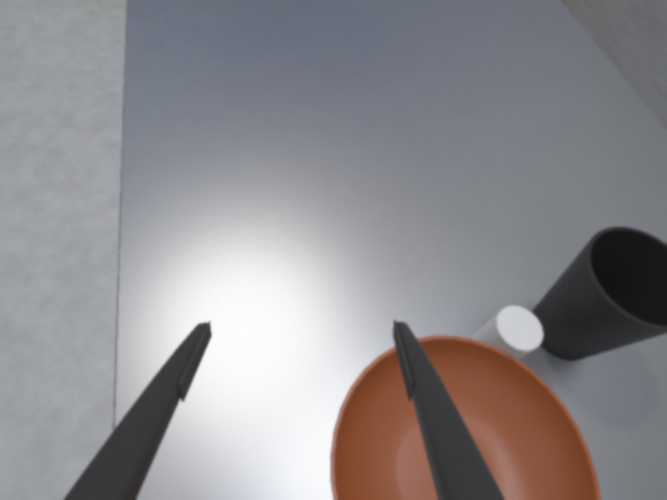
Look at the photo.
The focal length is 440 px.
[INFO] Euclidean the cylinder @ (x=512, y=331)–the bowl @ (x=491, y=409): 6.5 cm.
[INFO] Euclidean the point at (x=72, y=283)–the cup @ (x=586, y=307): 133.2 cm.
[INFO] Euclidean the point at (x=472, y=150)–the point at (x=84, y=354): 112.2 cm.
